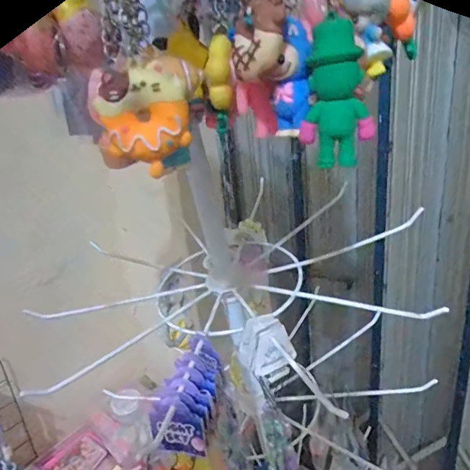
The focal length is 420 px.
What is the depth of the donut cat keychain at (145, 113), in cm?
17.6
